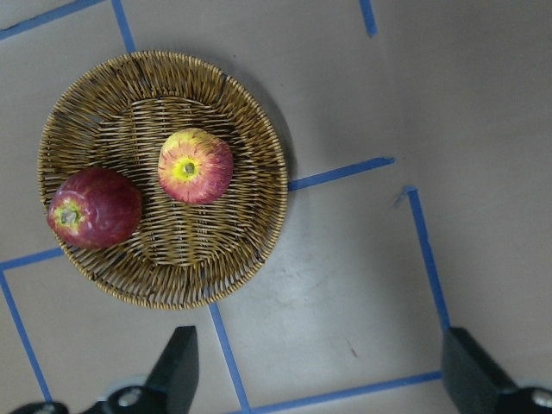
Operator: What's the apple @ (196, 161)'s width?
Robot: 6.6 centimetres.
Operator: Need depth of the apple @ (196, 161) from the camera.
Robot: 35.7 centimetres.
